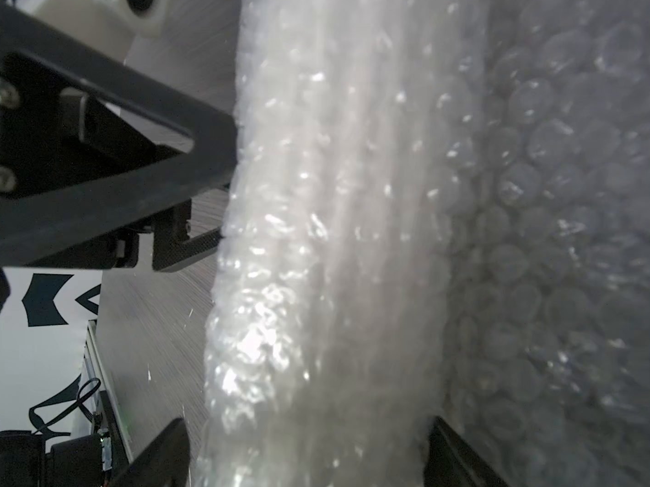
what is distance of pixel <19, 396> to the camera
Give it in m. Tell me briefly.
Maybe 0.559 metres.

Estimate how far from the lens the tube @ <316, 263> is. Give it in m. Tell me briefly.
Looks like 0.071 metres.

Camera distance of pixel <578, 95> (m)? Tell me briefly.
Estimated at 0.085 metres.

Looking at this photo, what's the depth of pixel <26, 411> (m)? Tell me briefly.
Estimated at 0.573 metres.

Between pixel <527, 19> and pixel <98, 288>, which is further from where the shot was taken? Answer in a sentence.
The farther one is pixel <98, 288>.

